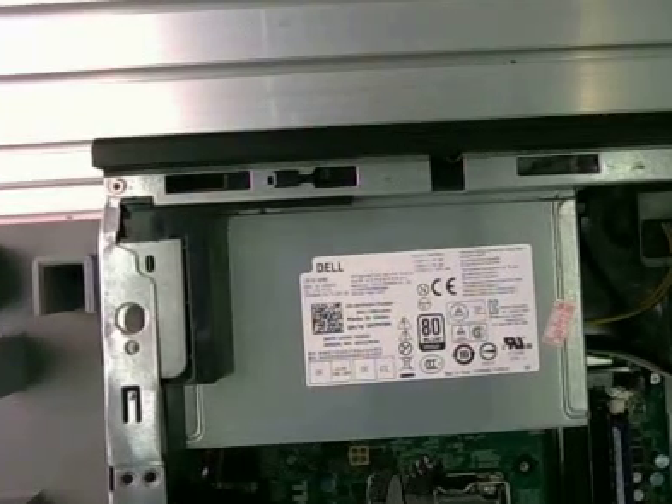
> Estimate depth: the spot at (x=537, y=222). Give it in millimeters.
Approximately 223 millimeters
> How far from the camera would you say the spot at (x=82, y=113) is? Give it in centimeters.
Approximately 38.4 centimeters
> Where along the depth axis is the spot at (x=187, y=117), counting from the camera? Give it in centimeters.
Approximately 38.3 centimeters
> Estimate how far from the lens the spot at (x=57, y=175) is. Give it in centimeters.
Approximately 38.3 centimeters
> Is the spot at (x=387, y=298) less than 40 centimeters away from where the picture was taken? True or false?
True
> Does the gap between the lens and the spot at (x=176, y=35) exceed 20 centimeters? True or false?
True
